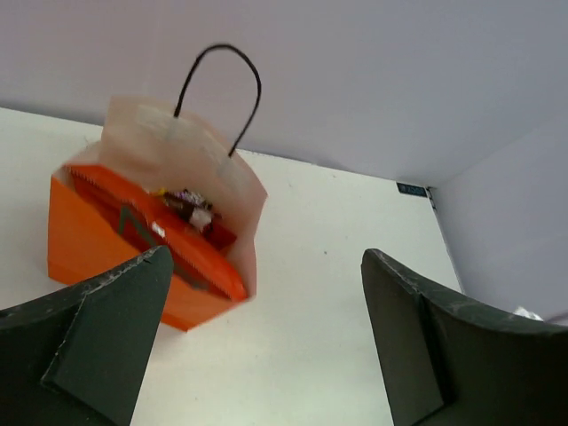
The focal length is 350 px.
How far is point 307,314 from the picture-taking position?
0.64m

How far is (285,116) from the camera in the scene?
67.4 centimetres

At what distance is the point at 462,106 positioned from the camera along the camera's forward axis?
702mm

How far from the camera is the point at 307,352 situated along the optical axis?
601mm

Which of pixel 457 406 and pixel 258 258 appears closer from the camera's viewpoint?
pixel 457 406

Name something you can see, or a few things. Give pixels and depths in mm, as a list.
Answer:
- red packet (215, 234): 409 mm
- orange paper carrier bag (90, 240): 328 mm

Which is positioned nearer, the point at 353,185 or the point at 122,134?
the point at 122,134

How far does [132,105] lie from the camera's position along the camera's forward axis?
1.183 feet

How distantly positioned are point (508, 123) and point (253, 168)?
57.8 centimetres

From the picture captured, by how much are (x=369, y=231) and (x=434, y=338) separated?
74.4 cm

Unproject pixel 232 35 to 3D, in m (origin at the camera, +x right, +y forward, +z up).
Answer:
(-0.066, 0.506, 0.264)

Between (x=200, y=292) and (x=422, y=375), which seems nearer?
(x=422, y=375)

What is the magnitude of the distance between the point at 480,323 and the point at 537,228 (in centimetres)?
89.0

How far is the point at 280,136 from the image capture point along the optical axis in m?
0.72

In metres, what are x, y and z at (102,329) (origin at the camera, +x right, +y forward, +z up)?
(-0.047, 0.093, -0.031)

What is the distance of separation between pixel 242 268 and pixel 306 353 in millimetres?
326

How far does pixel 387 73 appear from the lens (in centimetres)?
60.5

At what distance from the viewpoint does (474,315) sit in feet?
0.25
